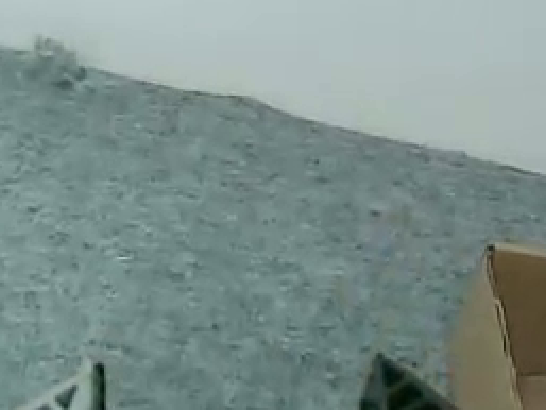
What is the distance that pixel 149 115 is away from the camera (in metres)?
0.472

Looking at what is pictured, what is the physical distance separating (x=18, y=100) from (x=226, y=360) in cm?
20.0

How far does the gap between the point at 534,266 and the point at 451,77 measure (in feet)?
0.556

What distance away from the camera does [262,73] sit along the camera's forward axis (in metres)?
0.491

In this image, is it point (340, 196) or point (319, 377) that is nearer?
point (319, 377)

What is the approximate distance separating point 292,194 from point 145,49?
125 millimetres

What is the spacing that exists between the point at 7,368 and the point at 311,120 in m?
0.232

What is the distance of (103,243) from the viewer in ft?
1.245

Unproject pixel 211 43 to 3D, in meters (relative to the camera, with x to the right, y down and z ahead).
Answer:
(-0.031, -0.082, 0.488)

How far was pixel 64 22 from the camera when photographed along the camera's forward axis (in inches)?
19.55

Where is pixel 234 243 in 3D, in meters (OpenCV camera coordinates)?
(-0.016, 0.016, 0.393)

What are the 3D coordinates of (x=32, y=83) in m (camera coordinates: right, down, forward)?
(-0.122, -0.061, 0.481)

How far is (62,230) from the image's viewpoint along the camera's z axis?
0.382m

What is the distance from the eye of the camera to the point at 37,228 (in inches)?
15.01

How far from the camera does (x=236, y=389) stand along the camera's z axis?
1.059 ft

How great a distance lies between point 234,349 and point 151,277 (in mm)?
48

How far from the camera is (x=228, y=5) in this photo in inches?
18.71

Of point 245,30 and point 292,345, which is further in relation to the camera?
point 245,30

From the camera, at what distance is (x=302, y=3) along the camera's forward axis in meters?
0.467

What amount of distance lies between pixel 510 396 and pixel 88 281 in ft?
0.539

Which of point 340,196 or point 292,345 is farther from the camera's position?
point 340,196
